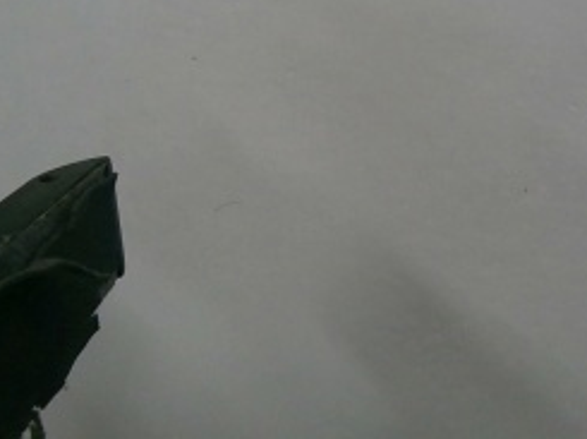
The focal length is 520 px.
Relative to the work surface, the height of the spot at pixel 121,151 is 0 cm.
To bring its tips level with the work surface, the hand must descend 4 cm.
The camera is 15 cm above the work surface.
